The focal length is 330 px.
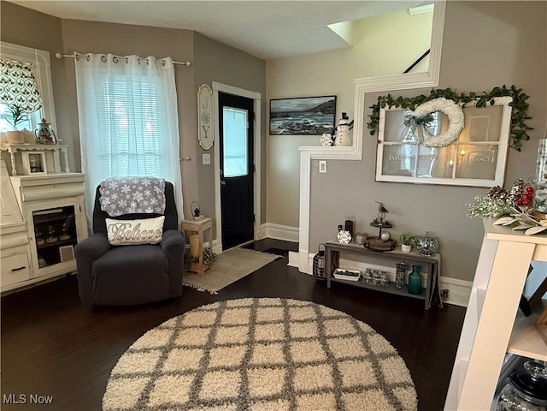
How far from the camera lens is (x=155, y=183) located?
341 cm

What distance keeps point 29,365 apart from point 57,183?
5.63 ft

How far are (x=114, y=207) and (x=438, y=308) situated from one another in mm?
3142

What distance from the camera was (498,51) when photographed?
2609 millimetres

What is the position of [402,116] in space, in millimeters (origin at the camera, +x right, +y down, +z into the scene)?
(1181, -807, 3006)

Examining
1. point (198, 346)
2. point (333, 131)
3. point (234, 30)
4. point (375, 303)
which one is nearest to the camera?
point (198, 346)

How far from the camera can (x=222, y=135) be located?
4.24m

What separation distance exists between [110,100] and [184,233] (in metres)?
1.62

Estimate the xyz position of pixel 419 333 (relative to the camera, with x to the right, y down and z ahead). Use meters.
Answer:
(1.10, 0.96, 2.48)

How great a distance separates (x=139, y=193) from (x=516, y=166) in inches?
133

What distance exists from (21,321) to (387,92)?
3625 mm

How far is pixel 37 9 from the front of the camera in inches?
124

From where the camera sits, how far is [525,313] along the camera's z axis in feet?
4.14

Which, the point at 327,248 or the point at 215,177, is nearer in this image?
the point at 327,248

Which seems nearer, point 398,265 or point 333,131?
point 398,265

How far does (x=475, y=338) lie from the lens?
1.10 meters

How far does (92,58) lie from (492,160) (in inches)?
154

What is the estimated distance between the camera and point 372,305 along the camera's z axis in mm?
2916

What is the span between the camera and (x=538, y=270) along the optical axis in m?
1.86

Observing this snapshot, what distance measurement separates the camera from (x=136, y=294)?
8.95 feet

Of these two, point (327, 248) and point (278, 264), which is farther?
point (278, 264)

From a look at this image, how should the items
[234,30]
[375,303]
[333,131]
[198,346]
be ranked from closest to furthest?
1. [198,346]
2. [375,303]
3. [234,30]
4. [333,131]

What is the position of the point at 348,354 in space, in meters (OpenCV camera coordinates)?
(0.49, 0.98, 2.16)
